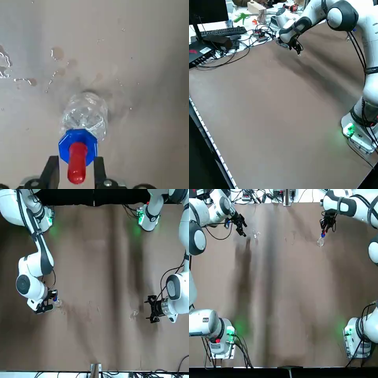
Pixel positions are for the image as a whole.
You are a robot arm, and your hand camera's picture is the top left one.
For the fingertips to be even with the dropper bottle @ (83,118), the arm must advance 7.0 centimeters.
